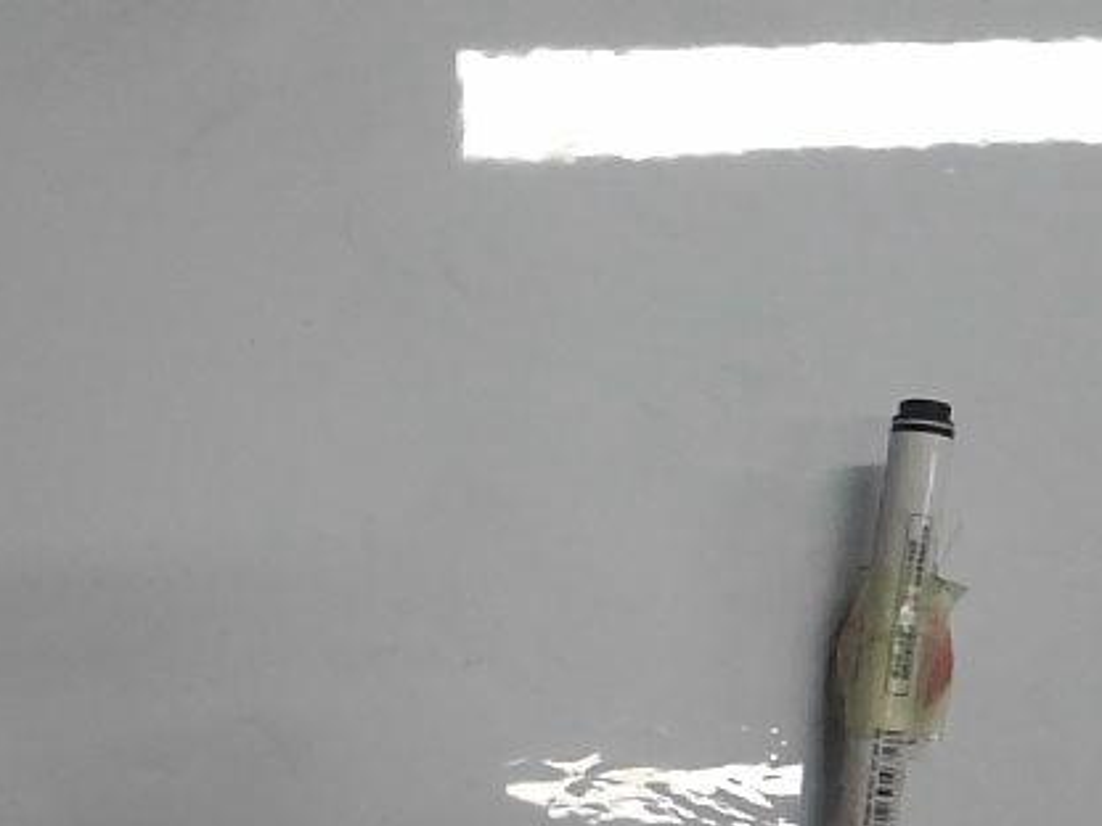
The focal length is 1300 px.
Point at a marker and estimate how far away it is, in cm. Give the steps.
Pixel: (896, 649)
Edge pixels: (840, 681), (946, 682)
Size in pixels = √((946 - 840)² + (682 - 681)²) = 106 px
Physical size ≈ 2.7 cm
Depth = focal length × physical size / size in pixels = 1300 × 2.7 / 106 = 33.1 cm
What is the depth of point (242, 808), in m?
0.313
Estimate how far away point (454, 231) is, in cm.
33.2
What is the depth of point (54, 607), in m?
0.311
